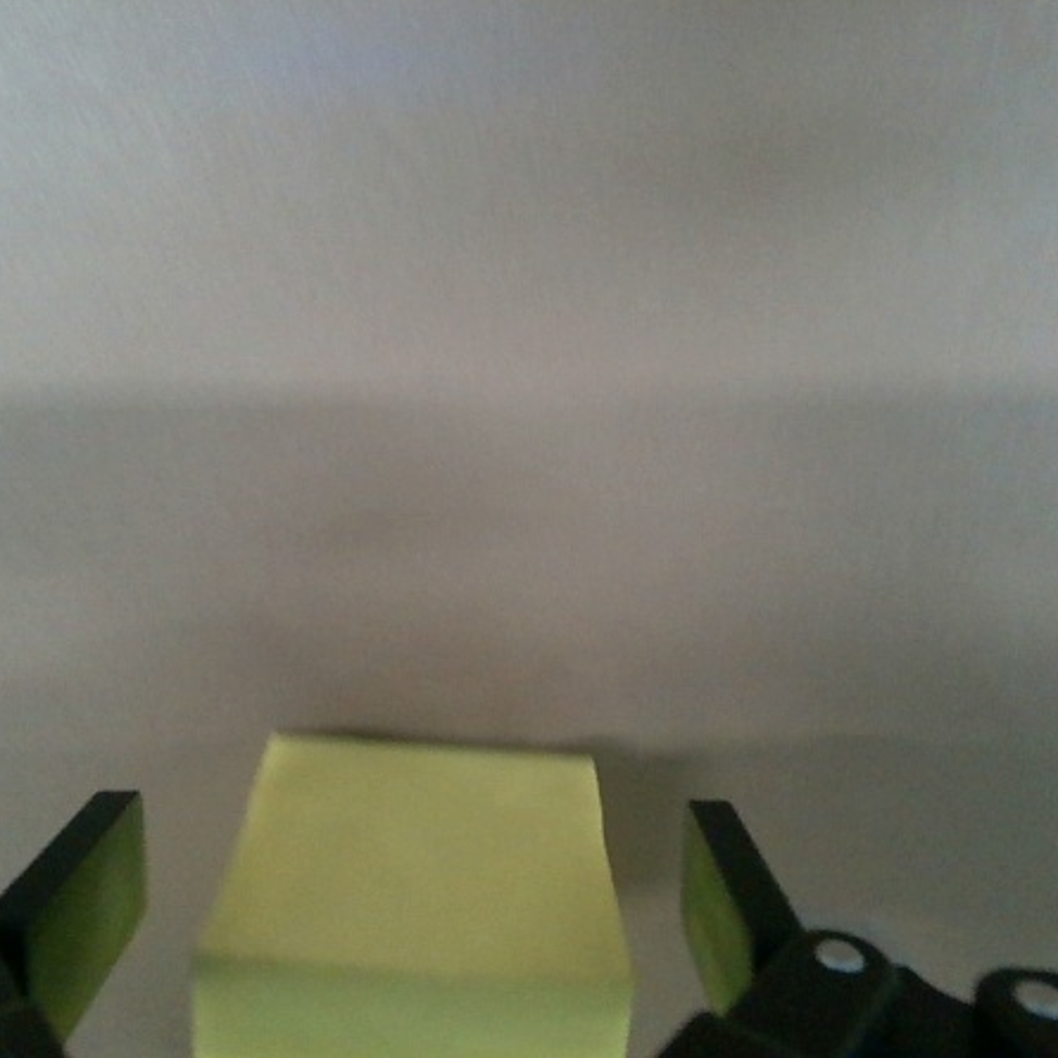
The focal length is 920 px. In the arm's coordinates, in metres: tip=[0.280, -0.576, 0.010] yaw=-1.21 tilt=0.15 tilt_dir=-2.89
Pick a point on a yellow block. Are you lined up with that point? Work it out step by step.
Yellow block: at (410, 904)
Spot straight below the gripper: (415, 846)
Error right in the picture ≈ 0.002 m
Error up in the picture ≈ 0.009 m, after correcting for the viewing angle (in raw pixels, the point is below the landing spot)
Picture right, in the arm's axes = (cos(yaw), sin(yaw)) = (cos(-1.21), sin(-1.21)) = (0.353, -0.936)
Picture up, in the arm's axes = (-sin(yaw), cos(yaw)) = (0.936, 0.353)
Move = error right * picture right + error up * picture up = 0.002 * (0.353, -0.936) + 0.009 * (0.936, 0.353) = (0.009, 0.001) m
New position = tip + move = (0.280, -0.576) + (0.009, 0.001) = (0.289, -0.575) m
Length of the move = sqrt(0.009^2 + 0.001^2) = 0.009 m
Lined up (within 0.02 m)? 0.009 < 0.02, so yes
